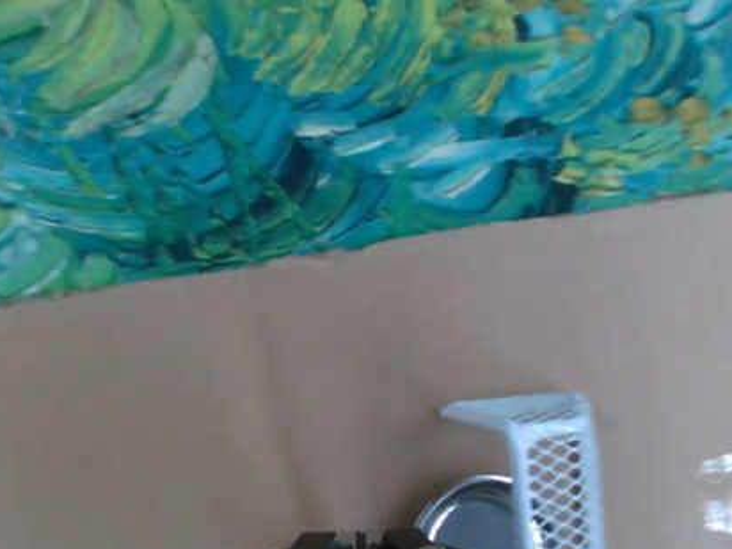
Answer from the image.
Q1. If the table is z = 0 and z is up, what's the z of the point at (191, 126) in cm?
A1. About 0 centimetres.

